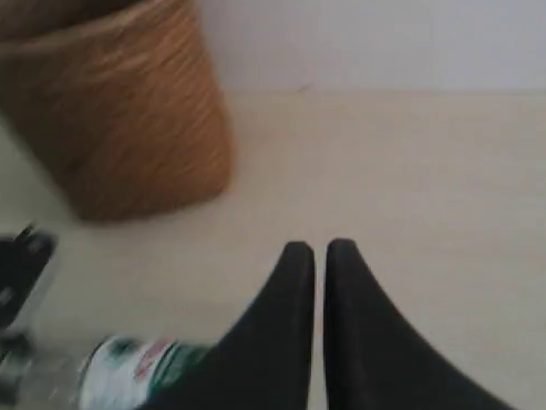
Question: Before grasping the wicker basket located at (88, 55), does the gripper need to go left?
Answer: yes

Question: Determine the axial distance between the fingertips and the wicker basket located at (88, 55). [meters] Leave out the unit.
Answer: 0.305

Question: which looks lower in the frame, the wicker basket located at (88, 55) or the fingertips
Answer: the fingertips

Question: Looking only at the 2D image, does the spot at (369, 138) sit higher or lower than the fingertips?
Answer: higher

